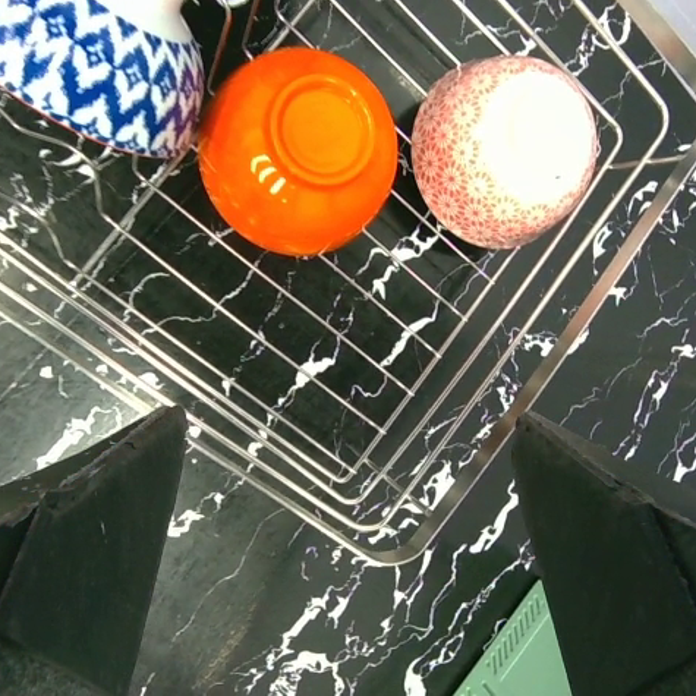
### how wide would u say the brown patterned bowl at column 506, row 139 is
Roughly is fine. Tell me briefly.
My estimate is 103 millimetres.

### How far would I have to move to get from the brown patterned bowl at column 506, row 139 to the blue zigzag bowl at column 107, row 65 in a straight line? Roughly is fine. Tell me briefly.
197 millimetres

### Please identify which of the blue zigzag bowl at column 107, row 65 and the dish rack at column 346, row 380 is nearest the camera. Tell me briefly.
Going with the blue zigzag bowl.

